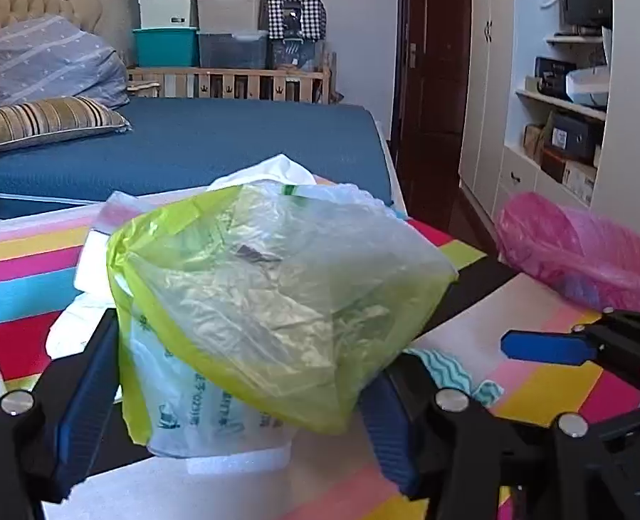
Estimate the camera's range to the crumpled yellow-green plastic bag at (x=273, y=295). Give it in centimeters. A rough figure will do.
Answer: 10 cm
Can you tell how far point (x=300, y=161) is from the camera? Give it in centimeters. A rough figure will do.
Answer: 121 cm
Which sits closer to the camera, point (x=307, y=446) or point (x=213, y=50), in this frame?
Answer: Point (x=307, y=446)
Check: point (x=605, y=211) nearer than 70 cm to camera?
Answer: No
Point (x=517, y=380) and point (x=43, y=139): which one is nearer to the camera?
Answer: Point (x=517, y=380)
Quick one: depth of point (x=312, y=493)? Give it in centimeters. A rough figure will do.
Answer: 20 cm
